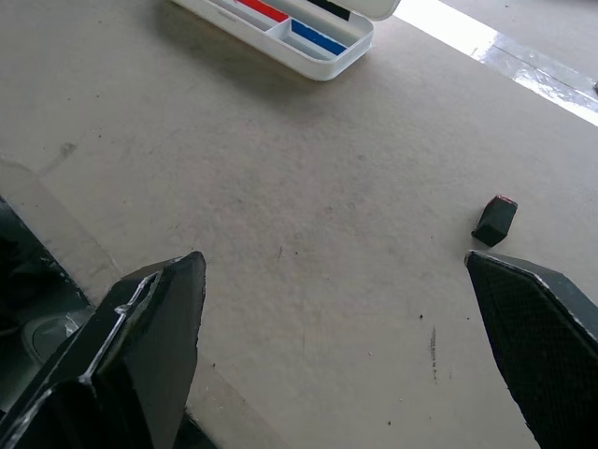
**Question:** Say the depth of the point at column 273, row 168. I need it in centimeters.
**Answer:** 24.0 centimeters.

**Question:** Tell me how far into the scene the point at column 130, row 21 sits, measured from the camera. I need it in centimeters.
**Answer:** 30.5 centimeters.

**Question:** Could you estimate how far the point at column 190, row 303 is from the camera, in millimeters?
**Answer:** 87 millimeters.

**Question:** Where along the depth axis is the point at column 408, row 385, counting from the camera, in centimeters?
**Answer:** 17.6 centimeters.

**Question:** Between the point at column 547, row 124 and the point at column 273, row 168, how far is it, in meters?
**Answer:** 0.219 meters.

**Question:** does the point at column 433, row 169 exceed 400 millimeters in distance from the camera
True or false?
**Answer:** False.

